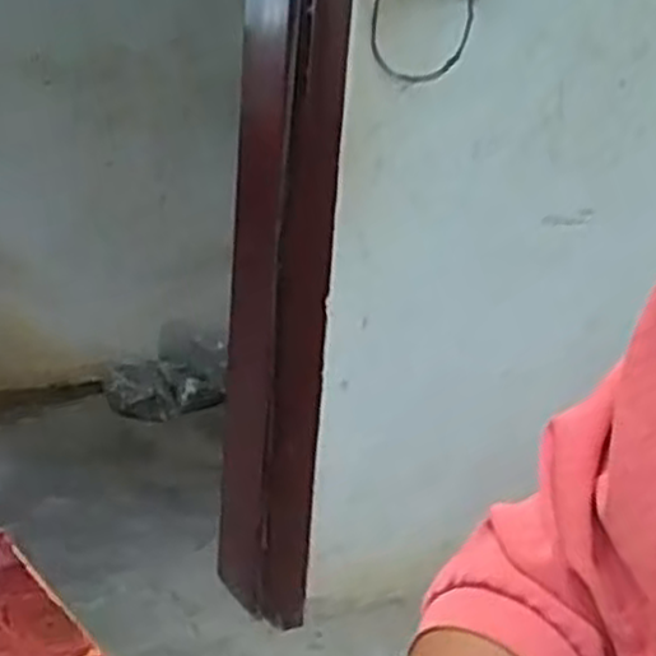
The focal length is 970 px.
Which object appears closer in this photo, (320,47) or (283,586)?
(320,47)

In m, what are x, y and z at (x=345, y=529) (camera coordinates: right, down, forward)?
(0.032, 0.369, 1.788)

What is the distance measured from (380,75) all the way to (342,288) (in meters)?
0.344

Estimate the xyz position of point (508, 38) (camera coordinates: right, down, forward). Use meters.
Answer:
(0.284, -0.456, 1.564)

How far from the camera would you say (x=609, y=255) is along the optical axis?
1938mm

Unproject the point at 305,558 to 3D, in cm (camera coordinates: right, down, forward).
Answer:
(-4.2, 42.3, 178.3)

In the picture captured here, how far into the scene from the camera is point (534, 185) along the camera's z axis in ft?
5.813

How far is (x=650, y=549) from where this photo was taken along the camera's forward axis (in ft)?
0.963

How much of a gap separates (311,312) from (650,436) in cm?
132.8

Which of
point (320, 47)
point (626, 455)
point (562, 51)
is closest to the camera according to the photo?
point (626, 455)

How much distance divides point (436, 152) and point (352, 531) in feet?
2.303

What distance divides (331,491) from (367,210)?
20.54 inches

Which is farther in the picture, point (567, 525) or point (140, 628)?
point (140, 628)

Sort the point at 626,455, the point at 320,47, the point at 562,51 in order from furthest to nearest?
the point at 562,51 > the point at 320,47 > the point at 626,455

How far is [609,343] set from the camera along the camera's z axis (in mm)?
2003

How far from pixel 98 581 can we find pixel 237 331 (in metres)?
0.581

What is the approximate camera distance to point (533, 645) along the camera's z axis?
0.333m

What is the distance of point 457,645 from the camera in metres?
0.326

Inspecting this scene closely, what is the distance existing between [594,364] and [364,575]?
2.063 ft

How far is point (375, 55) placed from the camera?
146.4 centimetres

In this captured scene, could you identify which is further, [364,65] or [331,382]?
[331,382]

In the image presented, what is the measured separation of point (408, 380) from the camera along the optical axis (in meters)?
1.781

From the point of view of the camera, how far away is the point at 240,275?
71.54 inches
